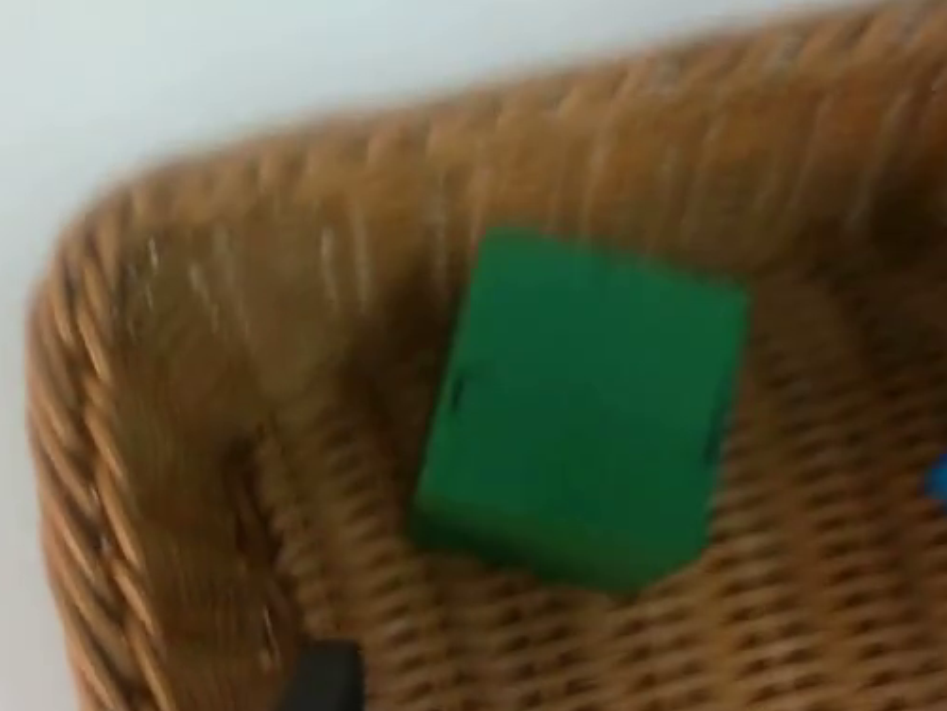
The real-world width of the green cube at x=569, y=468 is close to 1.9 inches.
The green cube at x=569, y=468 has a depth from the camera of 7.8 inches.
